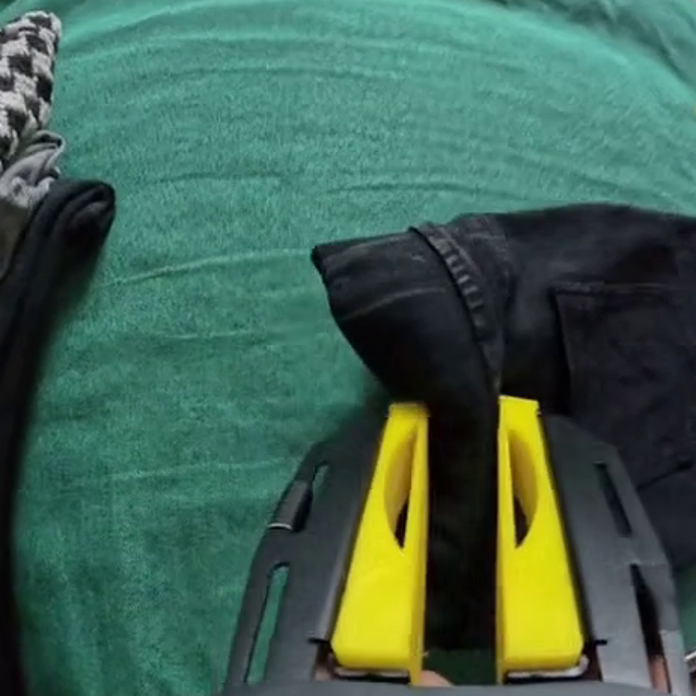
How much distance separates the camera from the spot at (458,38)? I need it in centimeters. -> About 37.6 centimetres.
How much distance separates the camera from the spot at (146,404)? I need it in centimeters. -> About 28.3 centimetres.
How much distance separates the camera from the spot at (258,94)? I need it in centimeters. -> About 34.1 centimetres.
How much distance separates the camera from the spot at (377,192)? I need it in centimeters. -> About 32.8 centimetres.
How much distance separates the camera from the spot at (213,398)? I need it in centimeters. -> About 28.6 centimetres.
